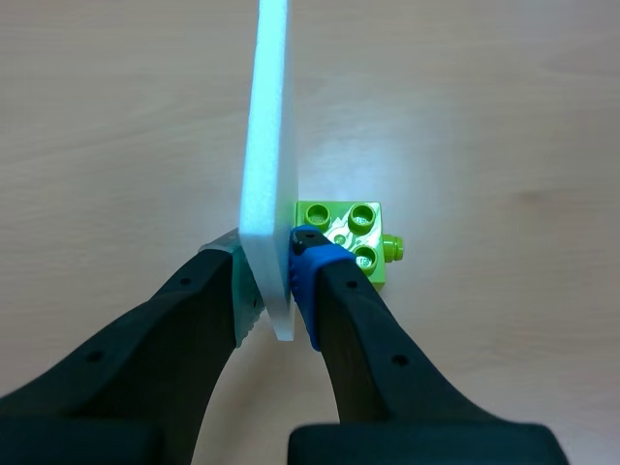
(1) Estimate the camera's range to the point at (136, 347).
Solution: 69 mm
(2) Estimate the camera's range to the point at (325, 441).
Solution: 44 mm
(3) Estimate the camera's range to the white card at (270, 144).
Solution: 82 mm
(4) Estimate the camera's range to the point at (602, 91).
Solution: 228 mm
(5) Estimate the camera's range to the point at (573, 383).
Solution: 164 mm
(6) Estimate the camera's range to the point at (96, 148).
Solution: 189 mm
